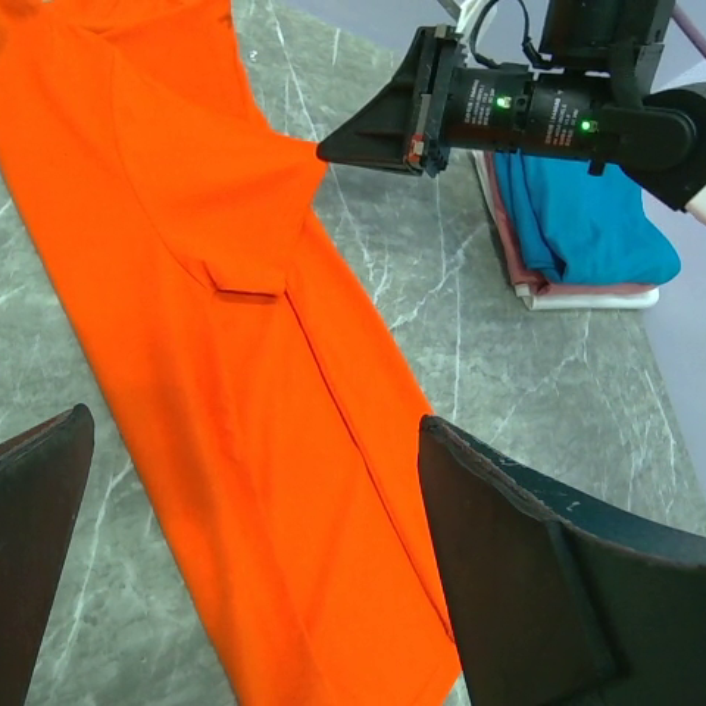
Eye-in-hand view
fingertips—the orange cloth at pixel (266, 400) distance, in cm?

28.0

